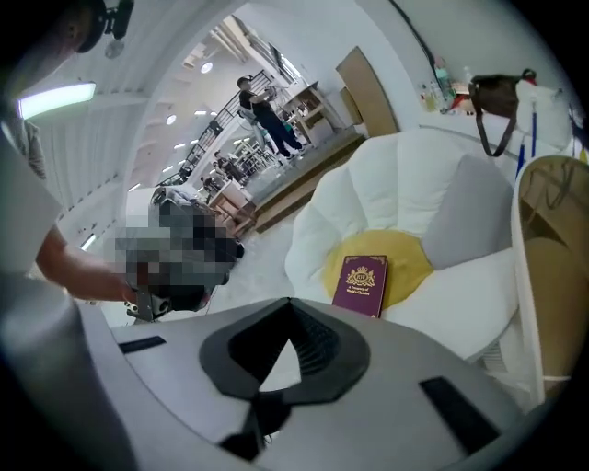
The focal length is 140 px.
Q: Out of the book @ (361,285) and the spot at pixel (235,192), which is closer in?
A: the book @ (361,285)
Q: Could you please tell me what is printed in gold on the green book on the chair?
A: The book is actually maroon, with a gold crest and lettering.
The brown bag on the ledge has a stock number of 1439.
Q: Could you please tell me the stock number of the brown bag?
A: The brown bag's stock number is 1439.
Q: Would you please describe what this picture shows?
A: A gripper is in front of a white, petal-shaped chair with a dark red book resting on it, inside a bright room with people in view.
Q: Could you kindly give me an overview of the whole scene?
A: This is a wide-angle view of a bright indoor space with white walls, ceiling lights and a raised area where a person in dark clothes stands. In the foreground, a grey gripper with black jaws points toward a cushioned white seat holding a book and a grey pillow. A person's arm is at the left near a blurred-out area, and a brown bag sits on a ledge at the upper right.
